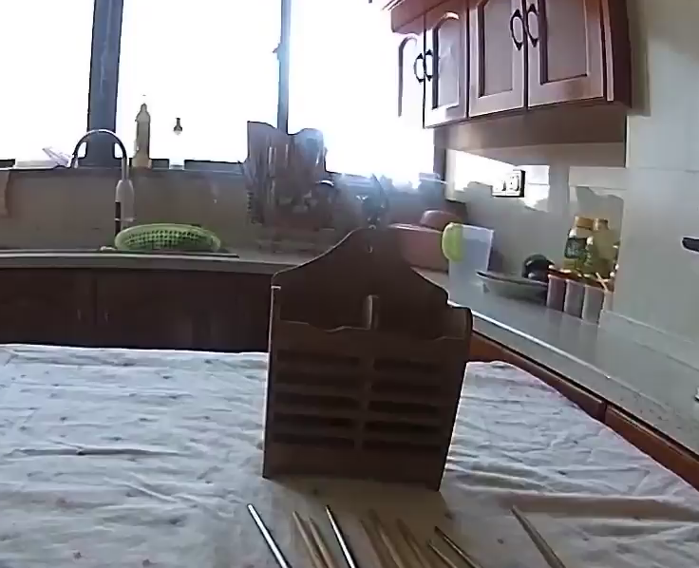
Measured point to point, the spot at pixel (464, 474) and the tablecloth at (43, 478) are 329mm apart.
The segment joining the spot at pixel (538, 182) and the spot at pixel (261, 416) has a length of 1495mm.
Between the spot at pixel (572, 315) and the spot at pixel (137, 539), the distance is 1170mm.
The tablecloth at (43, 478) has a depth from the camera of 341mm.
